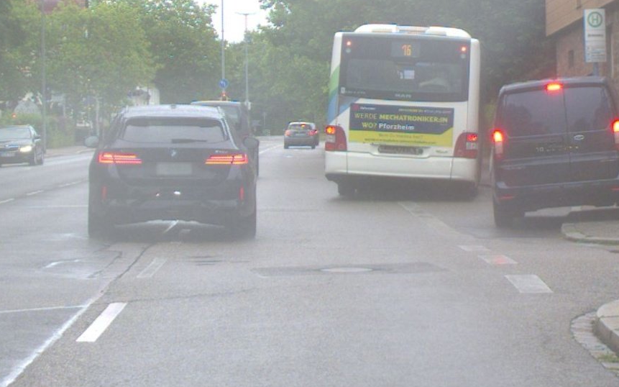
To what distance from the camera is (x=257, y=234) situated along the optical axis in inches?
1056

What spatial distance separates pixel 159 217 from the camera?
1052 inches

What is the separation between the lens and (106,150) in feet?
87.3

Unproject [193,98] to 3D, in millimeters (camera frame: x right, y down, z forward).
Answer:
(-1252, -1022, 26608)

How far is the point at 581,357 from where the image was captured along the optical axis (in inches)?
571

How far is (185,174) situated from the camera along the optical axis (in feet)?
87.1

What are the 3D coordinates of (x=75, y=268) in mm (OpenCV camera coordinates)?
(-2096, 665, 22051)

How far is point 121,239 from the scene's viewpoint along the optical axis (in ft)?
88.3

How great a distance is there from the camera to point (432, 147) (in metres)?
40.2

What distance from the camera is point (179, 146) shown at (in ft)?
87.3

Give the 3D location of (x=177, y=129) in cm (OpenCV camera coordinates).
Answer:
(-143, -68, 2669)

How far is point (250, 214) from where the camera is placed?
2668 cm
